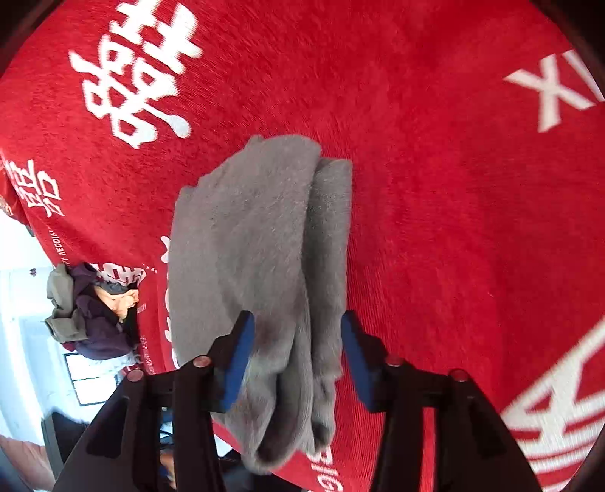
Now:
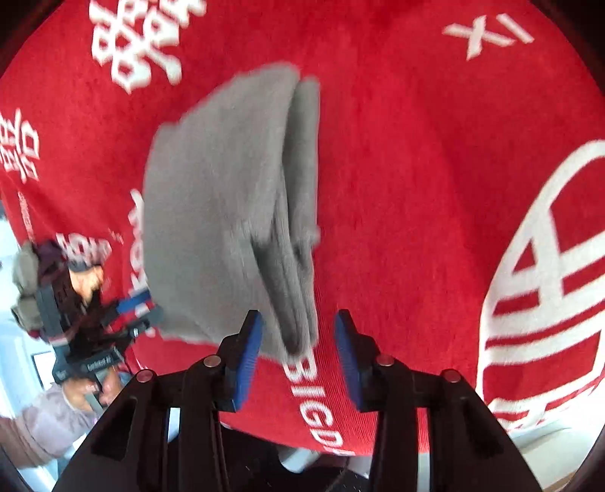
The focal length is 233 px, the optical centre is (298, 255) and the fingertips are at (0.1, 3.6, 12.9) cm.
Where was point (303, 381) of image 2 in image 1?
[321, 463]
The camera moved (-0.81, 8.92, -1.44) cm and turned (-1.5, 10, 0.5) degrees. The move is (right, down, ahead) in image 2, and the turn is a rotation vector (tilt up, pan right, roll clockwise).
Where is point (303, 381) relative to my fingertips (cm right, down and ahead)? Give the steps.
In image 1: (321, 463)
Lens distortion: too large to triangulate
Depth by eye ≈ 18.1 cm
Right of the camera ≈ 0.5 cm
Down from the camera ≈ 10.8 cm
Offset = (right, down, depth) - fingertips = (0.5, 10.8, 18.1) - (0.1, 3.6, 12.9) = (0.4, 7.2, 5.2) cm
Between the fingers? no
